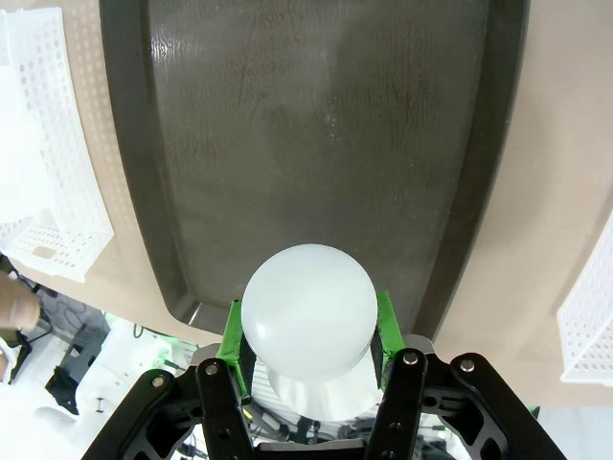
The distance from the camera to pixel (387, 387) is 0.09 m.
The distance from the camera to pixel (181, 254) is 0.34 m.
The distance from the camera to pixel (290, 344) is 0.12 m.
